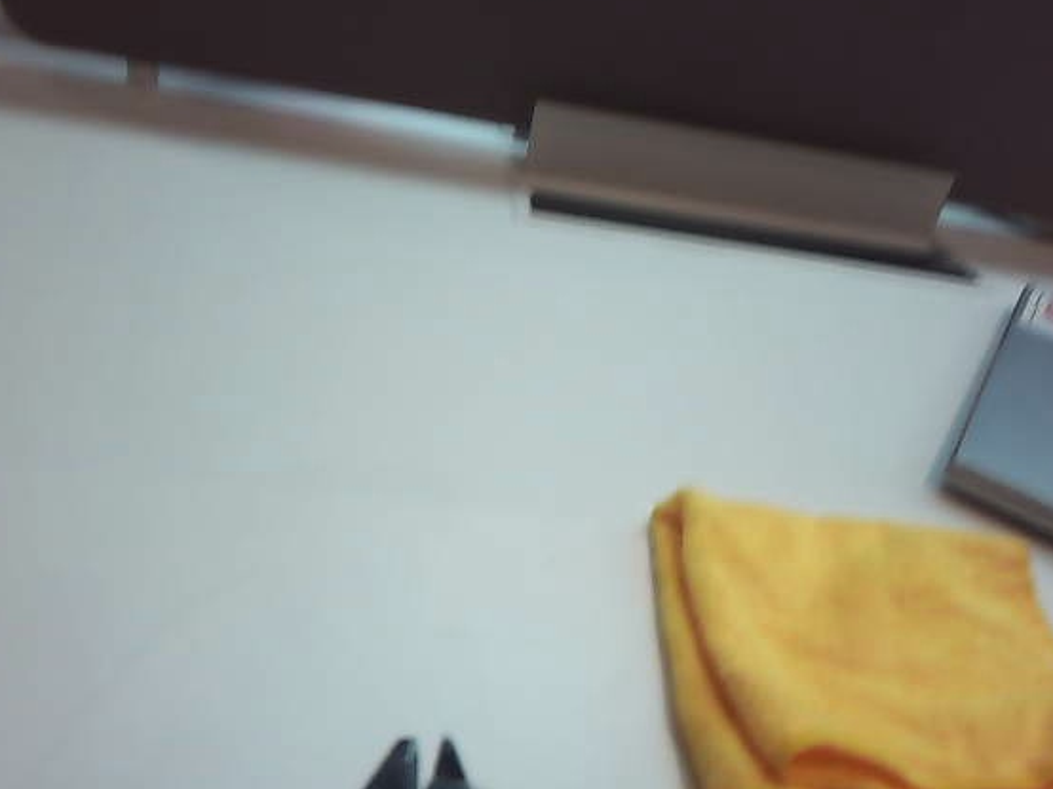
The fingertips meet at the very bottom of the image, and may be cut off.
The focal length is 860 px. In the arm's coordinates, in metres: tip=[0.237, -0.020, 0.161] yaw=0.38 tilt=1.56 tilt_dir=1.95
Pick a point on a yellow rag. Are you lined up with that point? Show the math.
Yellow rag: at (884, 706)
Spot straight below the gripper: below the image
Error right in the image ≈ 0.156 m
Error up in the image ≈ 0.147 m
Image right, in the arm's axes = (cos(yaw), sin(yaw)) = (cos(0.38), sin(0.38)) = (0.929, 0.371)
Image up, in the arm's axes = (-sin(yaw), cos(yaw)) = (-0.371, 0.929)
Move = error right · image right + error up · image up = 0.156 · (0.929, 0.371) + 0.147 · (-0.371, 0.929) = (0.090, 0.194) m
New position = tip + move = (0.237, -0.020) + (0.090, 0.194) = (0.327, 0.174) m
Distance to move = √(0.090² + 0.194²) = 0.214 m
Lined up (within 0.02 m)? 0.214 ≥ 0.02, so no
